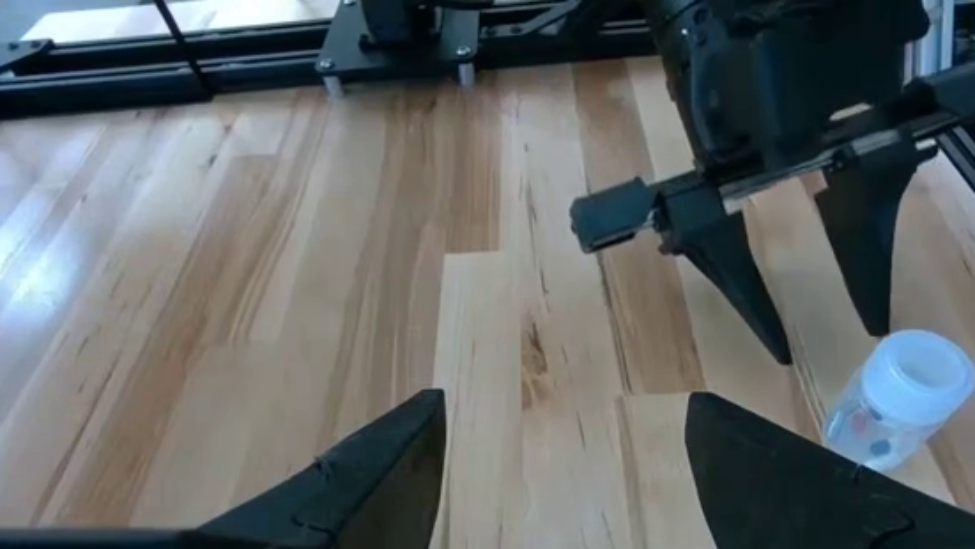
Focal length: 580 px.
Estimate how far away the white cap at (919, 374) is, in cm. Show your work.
Real span: about 3.7 cm
Edge pixels: (881, 413), (952, 342)
Span in pixels = sqrt((952 - 881)^2 + (413 - 342)^2) = 100 px
Distance = focal length * real span / span in pixels = 580 * 3.7 / 100 = 21.5 cm
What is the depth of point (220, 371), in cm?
31.0
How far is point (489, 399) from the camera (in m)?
0.286
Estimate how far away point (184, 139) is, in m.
0.449
